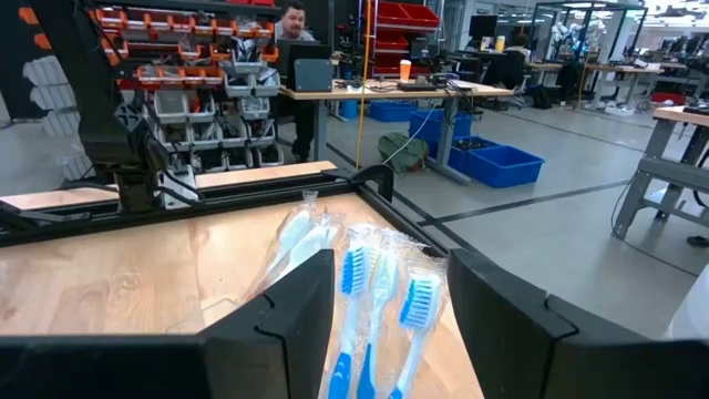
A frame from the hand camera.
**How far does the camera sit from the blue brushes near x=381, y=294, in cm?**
roughly 19.7 cm

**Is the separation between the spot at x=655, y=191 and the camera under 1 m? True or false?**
false

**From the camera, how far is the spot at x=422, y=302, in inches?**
roughly 7.3 in

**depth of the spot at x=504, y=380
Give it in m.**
roughly 0.074 m

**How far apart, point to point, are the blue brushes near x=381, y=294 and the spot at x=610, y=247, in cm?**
roughly 254.2 cm

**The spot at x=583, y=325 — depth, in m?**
roughly 0.061 m

